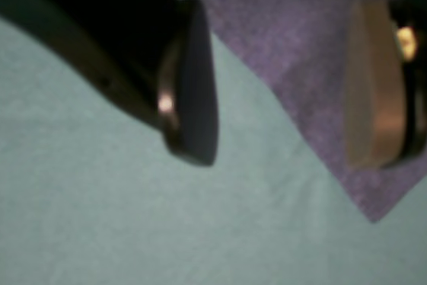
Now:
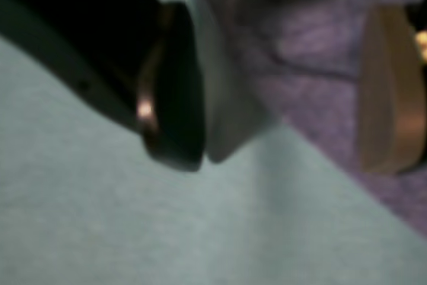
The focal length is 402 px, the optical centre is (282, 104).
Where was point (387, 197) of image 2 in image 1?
[220, 29]
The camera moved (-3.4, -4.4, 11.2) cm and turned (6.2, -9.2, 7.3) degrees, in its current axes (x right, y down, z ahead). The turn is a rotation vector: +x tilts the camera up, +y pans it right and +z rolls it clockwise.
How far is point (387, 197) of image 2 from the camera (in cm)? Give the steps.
Match in image 1: (220, 29)
Lens distortion: small
With the camera's turn undone = (220, 29) rotated by (-6.2, 9.2, -7.3) degrees = (279, 78)
Shift in y = 78 - 197 = -119 px
Pixels from centre = 78 - 104 = -26 px
Depth = (focal length · move down - pixels from centre · move ahead) / shift = (402 · (-4.4) - (-26) · 11.2) / (-119) = (-1768.8 - (-291.2)) / (-119) = -1477.6 / (-119) = 12.4 cm
